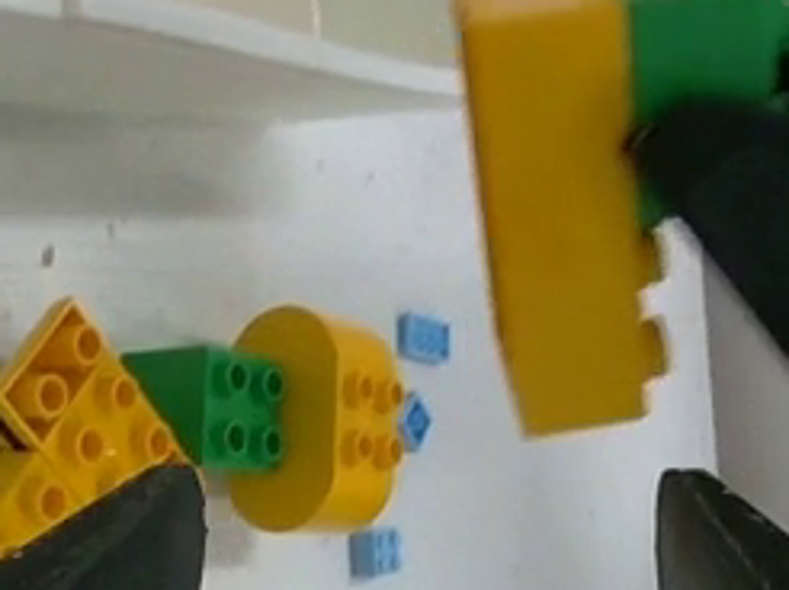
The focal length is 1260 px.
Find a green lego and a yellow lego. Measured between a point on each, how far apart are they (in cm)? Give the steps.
Green lego: at (219, 396), depth ≈ 32.3 cm
Yellow lego: at (341, 450), depth ≈ 34.0 cm
Gap across the image ≈ 3.3 cm
Depth gap = 34.0 − 32.3 = 1.7 cm
Straight-line distance = √(gap across the image² + depth gap²) = √(3.3² + 1.7²) = 3.7 cm
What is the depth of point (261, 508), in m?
0.345
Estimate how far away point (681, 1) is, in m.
0.160
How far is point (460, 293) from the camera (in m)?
0.507
